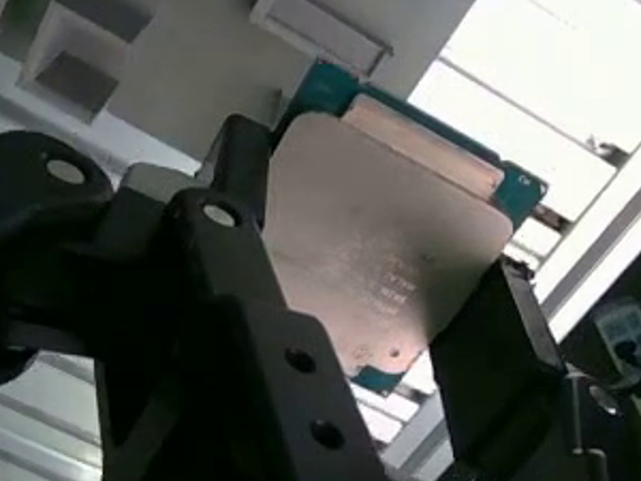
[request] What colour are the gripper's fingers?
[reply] The gripper's fingers are black.
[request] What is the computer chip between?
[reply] The computer chip is between the two gripper fingers.
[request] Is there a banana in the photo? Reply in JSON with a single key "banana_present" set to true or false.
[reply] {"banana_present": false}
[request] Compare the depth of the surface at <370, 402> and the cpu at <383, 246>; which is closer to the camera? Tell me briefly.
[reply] Closer: the cpu at <383, 246>
